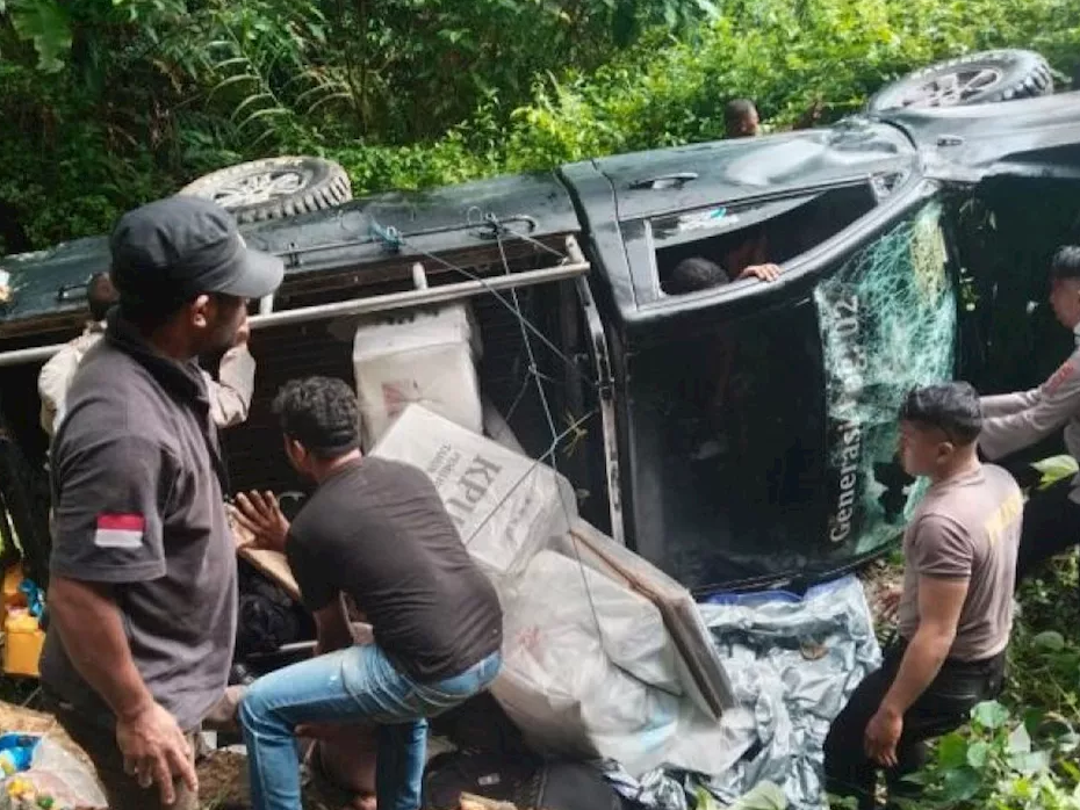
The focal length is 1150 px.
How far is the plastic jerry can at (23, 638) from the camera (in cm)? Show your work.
Opposite edges: (24, 607), (20, 677)
Physical size ~ 26.5 cm
Size in the image = sqrt((24 - 20)**2 + (677 - 607)**2) = 70 px
Depth = focal length * physical size / size in the image = 1150 * 26.5 / 70 = 435.4 cm
